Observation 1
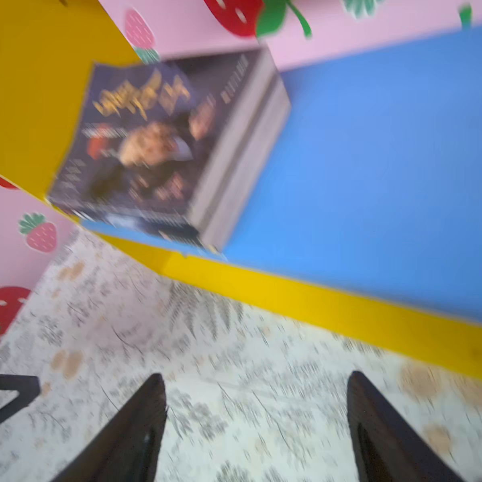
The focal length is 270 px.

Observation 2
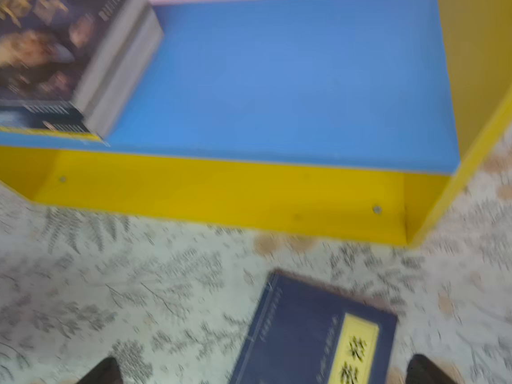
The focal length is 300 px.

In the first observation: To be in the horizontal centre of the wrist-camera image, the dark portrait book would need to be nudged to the right.
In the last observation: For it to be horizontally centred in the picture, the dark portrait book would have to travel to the right.
